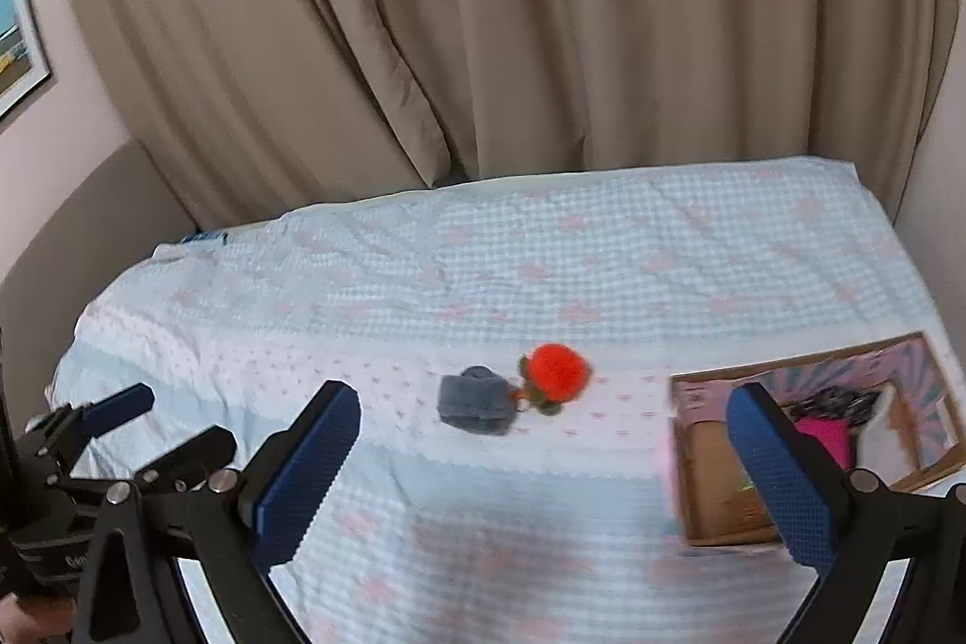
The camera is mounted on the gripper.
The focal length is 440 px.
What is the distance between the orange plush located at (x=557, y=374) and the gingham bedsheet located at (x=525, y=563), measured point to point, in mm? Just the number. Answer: 223
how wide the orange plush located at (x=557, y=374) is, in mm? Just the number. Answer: 78
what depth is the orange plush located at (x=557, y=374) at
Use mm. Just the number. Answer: 494
